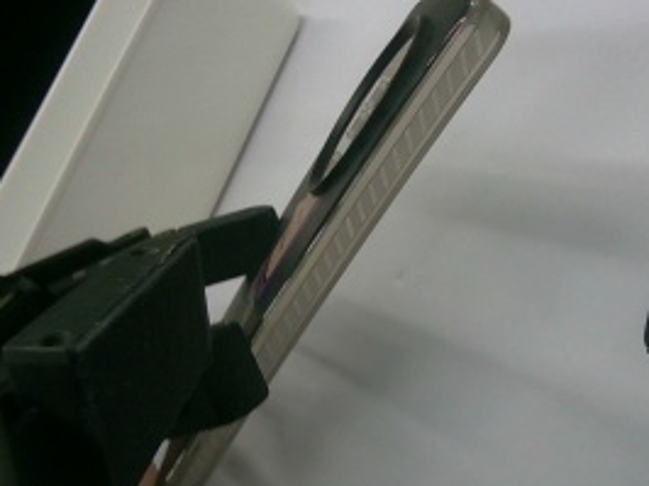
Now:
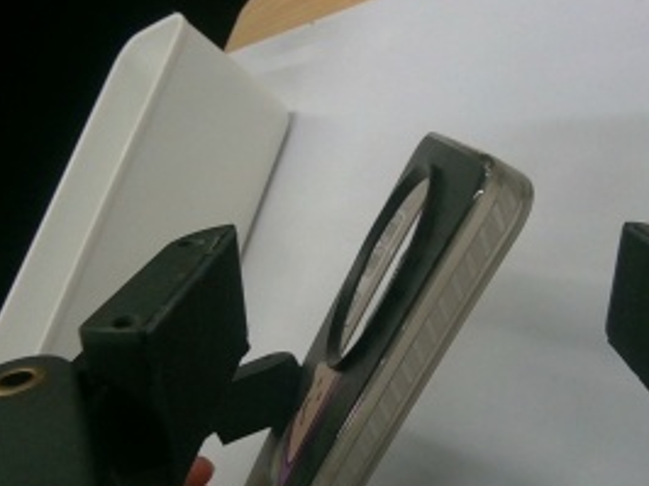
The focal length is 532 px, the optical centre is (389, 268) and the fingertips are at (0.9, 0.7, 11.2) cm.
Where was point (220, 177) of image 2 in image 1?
[226, 72]
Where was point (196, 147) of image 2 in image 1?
[205, 37]
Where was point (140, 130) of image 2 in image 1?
[152, 11]
